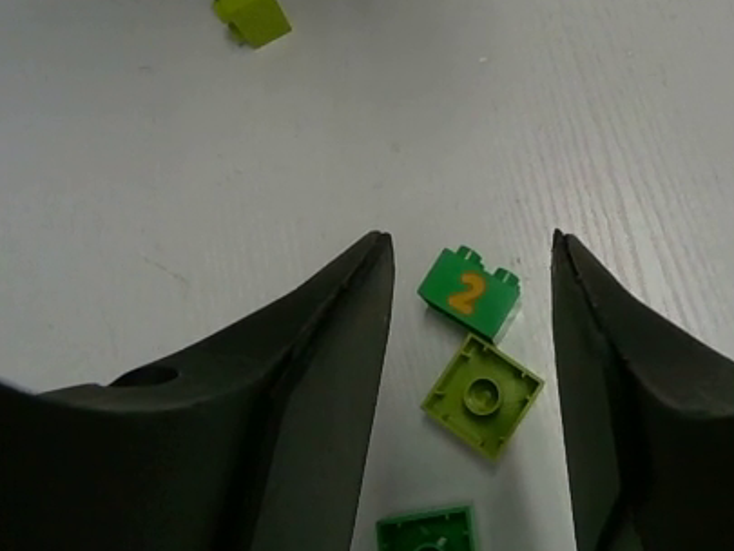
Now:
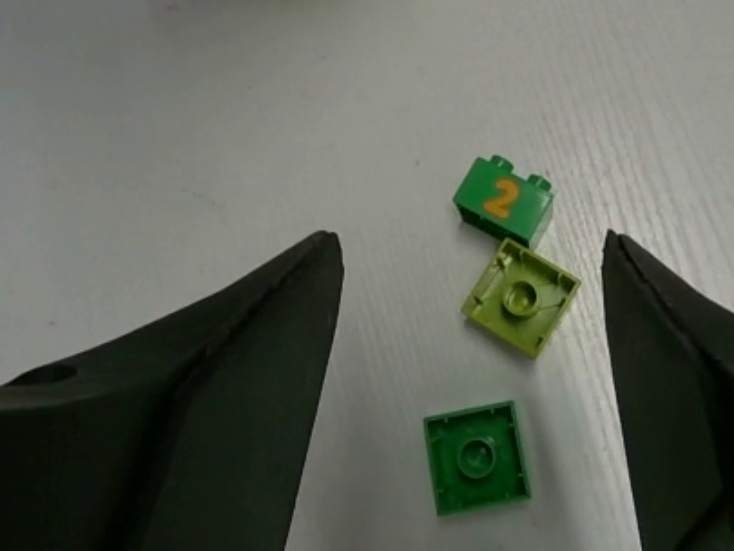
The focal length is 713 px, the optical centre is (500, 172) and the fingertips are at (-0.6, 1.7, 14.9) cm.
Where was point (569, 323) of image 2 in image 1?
[532, 419]
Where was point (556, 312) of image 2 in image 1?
[519, 410]
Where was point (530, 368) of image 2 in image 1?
[489, 468]
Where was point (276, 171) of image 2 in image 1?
[242, 246]
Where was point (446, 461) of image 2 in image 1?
out of view
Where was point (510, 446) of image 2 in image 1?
out of view
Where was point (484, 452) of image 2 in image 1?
out of view
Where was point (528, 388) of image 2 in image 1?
[486, 490]
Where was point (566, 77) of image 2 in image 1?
[542, 158]
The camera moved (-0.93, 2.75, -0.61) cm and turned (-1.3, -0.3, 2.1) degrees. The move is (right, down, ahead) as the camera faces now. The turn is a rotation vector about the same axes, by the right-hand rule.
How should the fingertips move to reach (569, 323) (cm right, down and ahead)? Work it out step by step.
Match in image 1: (532, 419)
Lens distortion: small
With the camera's turn undone = (532, 419) rotated by (1.3, 0.3, -2.1) degrees = (544, 400)
Parallax in y = 400 − 323 = 77 px
Pixels from centre = 400 − 172 = 228 px
Depth = (focal length × move down − pixels from centre × move ahead) ÷ parallax = (713 × 2.75 − 228 × (-0.61)) ÷ 77 = (1960.75 − (-139.08)) ÷ 77 = 2099.83 ÷ 77 = 27.3 cm
Right of the camera = (x − centre x) × depth ÷ focal length = (569 − 500) × 27.3 ÷ 713 = 2.6 cm
Down from the camera = (y − centre y) × depth ÷ focal length = (323 − 172) × 27.3 ÷ 713 = 5.8 cm
From the fingertips = (right, down, depth) − fingertips = (2.6, 5.8, 27.3) − (-0.6, 1.7, 14.9) = (3.2, 4.1, 12.4) cm
Is that point where the fingertips would close? no
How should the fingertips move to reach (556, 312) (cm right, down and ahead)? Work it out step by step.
Match in image 1: (519, 410)
Lens distortion: small
With the camera's turn undone = (519, 410) rotated by (1.3, 0.3, -2.1) degrees = (531, 391)
Parallax in y = 391 − 312 = 79 px
Pixels from centre = 391 − 172 = 219 px
Depth = (focal length × move down − pixels from centre × move ahead) ÷ parallax = (713 × 2.75 − 219 × (-0.61)) ÷ 79 = (1960.75 − (-133.59)) ÷ 79 = 2094.34 ÷ 79 = 26.5 cm
Right of the camera = (x − centre x) × depth ÷ focal length = (556 − 500) × 26.5 ÷ 713 = 2.1 cm
Down from the camera = (y − centre y) × depth ÷ focal length = (312 − 172) × 26.5 ÷ 713 = 5.2 cm
From the fingertips = (right, down, depth) − fingertips = (2.1, 5.2, 26.5) − (-0.6, 1.7, 14.9) = (2.7, 3.5, 11.6) cm
Is that point where the fingertips would close? no
